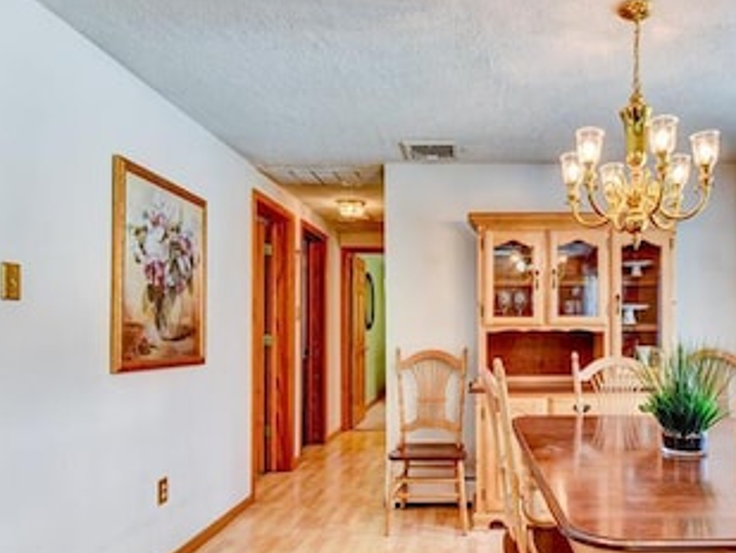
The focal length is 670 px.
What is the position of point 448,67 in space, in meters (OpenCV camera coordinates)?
(0.34, -0.83, 2.75)

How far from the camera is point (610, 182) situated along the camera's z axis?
88.7 inches

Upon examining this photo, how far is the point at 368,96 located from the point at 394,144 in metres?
0.79

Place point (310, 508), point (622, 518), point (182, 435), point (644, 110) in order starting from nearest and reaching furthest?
point (622, 518) < point (644, 110) < point (182, 435) < point (310, 508)

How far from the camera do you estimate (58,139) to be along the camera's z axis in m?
2.57

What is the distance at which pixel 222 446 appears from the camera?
3.92 metres

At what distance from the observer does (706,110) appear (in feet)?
10.2

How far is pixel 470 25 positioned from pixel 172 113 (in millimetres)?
1666

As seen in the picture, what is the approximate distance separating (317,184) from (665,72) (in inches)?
112

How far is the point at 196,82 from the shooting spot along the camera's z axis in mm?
3090

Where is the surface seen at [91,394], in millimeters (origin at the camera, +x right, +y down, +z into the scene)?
(-1012, 453, 2684)

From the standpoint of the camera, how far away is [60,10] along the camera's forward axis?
98.4 inches

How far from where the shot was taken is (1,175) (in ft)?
7.43

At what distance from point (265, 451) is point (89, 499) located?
2.70m

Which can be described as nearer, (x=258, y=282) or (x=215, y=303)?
(x=215, y=303)

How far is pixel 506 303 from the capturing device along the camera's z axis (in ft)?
12.9

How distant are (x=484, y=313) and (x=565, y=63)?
1.64 m

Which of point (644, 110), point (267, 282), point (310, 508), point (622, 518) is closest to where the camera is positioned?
point (622, 518)

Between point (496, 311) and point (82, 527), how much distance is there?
7.75ft

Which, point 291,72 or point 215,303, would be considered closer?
point 291,72

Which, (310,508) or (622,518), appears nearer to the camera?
(622,518)

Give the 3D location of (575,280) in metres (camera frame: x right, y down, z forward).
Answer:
(1.24, 0.02, 3.85)

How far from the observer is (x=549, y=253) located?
151 inches
